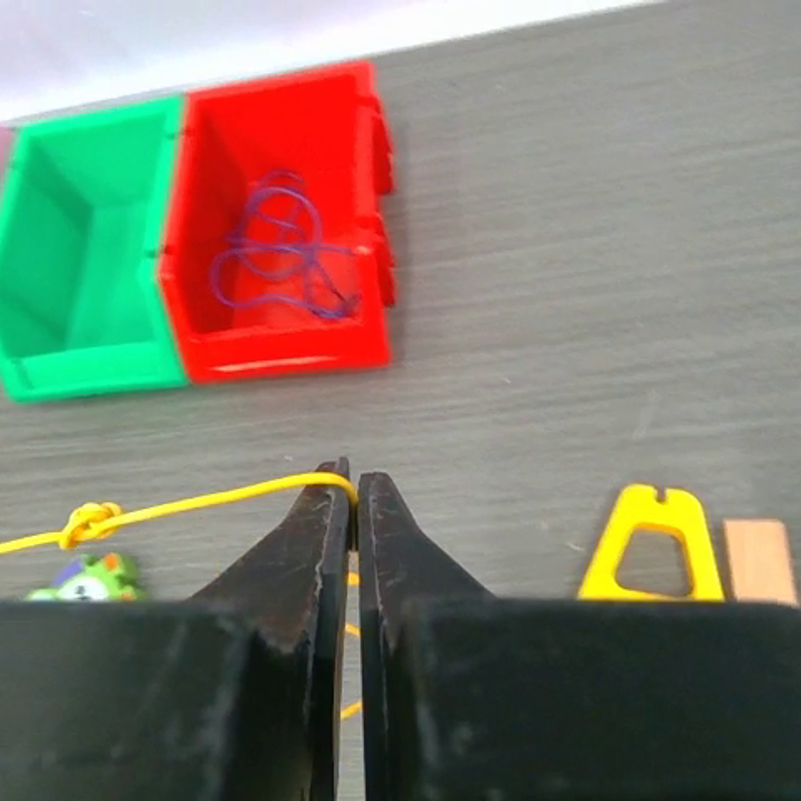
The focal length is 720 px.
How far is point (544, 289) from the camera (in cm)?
42.7
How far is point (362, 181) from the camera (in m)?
0.391
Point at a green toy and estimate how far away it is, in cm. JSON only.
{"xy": [100, 576], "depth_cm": 39.3}
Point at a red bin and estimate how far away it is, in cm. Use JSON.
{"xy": [277, 254], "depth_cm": 48.2}
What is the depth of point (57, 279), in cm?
48.7
